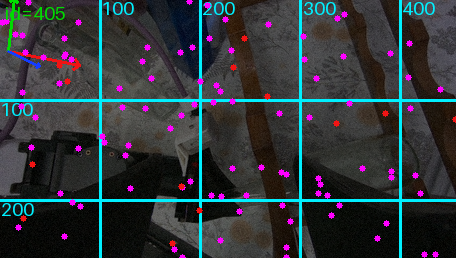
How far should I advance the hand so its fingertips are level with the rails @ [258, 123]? 3.5 cm
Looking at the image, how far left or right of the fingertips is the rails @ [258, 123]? 2.2 cm right
